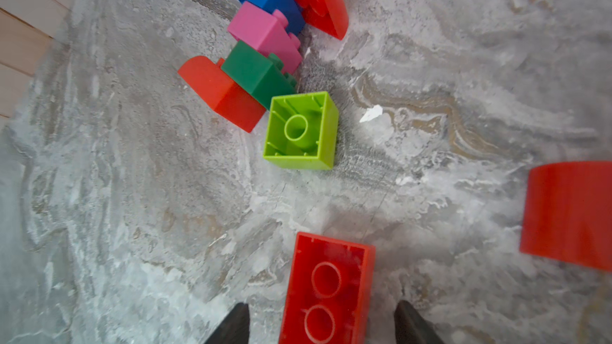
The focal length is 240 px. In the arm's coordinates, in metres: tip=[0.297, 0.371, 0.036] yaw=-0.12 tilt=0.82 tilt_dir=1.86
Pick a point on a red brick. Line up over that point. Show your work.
Red brick: pixel (326, 309)
Going straight down, the gripper lands at: (325, 316)
Offset right in the picture ~ 0.001 m
Offset up in the picture ~ 0.003 m
Picture right, in the arm's axes = (cos(yaw), sin(yaw)) = (cos(-0.12), sin(-0.12)) = (0.993, -0.120)
Picture up, in the arm's axes = (-sin(yaw), cos(yaw)) = (0.120, 0.993)
Move = offset right * picture right + offset up * picture up = 0.001 * (0.993, -0.120) + 0.003 * (0.120, 0.993) = (0.001, 0.003) m
New position = tip + move = (0.297, 0.371) + (0.001, 0.003) = (0.298, 0.374) m
Length of the move = sqrt(0.001**2 + 0.003**2) = 0.003 m
Lined up already (within 0.02 m)? 0.003 < 0.02, so yes
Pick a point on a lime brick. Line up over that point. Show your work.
Lime brick: pixel (300, 131)
Going straight down, the gripper lands at: (325, 316)
Offset right in the picture ~ -0.015 m
Offset up in the picture ~ 0.081 m
Picture right, in the arm's axes = (cos(yaw), sin(yaw)) = (cos(-0.12), sin(-0.12)) = (0.993, -0.120)
Picture up, in the arm's axes = (-sin(yaw), cos(yaw)) = (0.120, 0.993)
Move = offset right * picture right + offset up * picture up = -0.015 * (0.993, -0.120) + 0.081 * (0.120, 0.993) = (-0.005, 0.082) m
New position = tip + move = (0.297, 0.371) + (-0.005, 0.082) = (0.292, 0.453) m
Length of the move = sqrt((-0.005)**2 + 0.082**2) = 0.082 m
Lined up already (within 0.02 m)? 0.082 >= 0.02, so no
